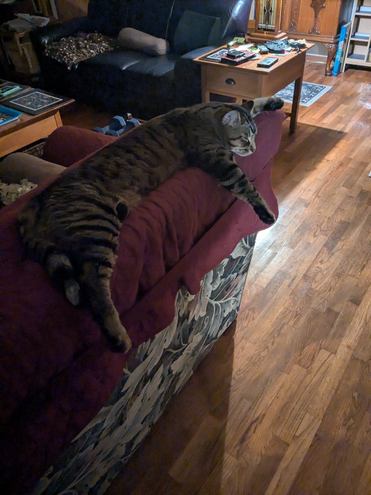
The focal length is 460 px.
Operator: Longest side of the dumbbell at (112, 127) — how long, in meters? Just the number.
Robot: 0.19
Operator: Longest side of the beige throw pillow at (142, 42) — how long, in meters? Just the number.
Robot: 0.41
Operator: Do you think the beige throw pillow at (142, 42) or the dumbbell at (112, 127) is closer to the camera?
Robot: dumbbell
